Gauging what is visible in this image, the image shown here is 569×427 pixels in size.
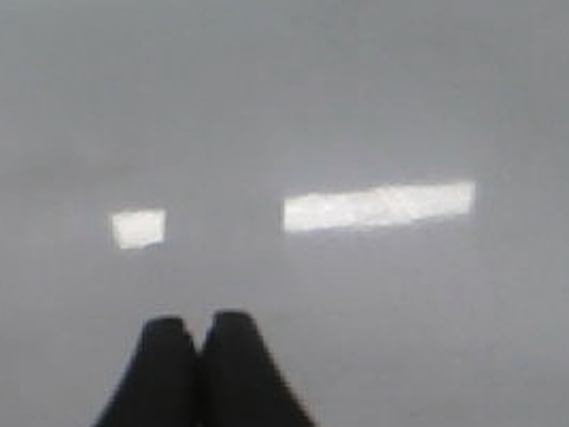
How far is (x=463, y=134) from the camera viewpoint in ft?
0.656

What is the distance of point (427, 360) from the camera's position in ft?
0.663

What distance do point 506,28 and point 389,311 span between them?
0.058 meters

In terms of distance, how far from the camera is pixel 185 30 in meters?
0.196

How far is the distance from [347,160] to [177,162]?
32mm

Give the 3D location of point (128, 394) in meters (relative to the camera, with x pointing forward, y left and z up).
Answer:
(0.095, 0.014, -0.016)

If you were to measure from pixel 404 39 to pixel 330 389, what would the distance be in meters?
0.068

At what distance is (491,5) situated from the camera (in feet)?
0.651

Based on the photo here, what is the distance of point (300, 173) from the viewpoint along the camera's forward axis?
0.199 m

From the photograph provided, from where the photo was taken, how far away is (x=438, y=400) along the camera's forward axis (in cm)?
20.2

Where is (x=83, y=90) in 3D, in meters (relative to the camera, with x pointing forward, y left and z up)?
(0.196, 0.038, 0.023)

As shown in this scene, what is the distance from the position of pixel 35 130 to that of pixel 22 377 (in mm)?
47

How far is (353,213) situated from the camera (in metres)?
0.200

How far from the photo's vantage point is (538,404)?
203 millimetres

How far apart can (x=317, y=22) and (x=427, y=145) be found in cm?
3.1

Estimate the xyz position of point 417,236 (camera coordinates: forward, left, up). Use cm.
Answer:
(20.1, -2.5, -0.4)

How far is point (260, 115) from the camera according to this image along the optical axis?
0.198m
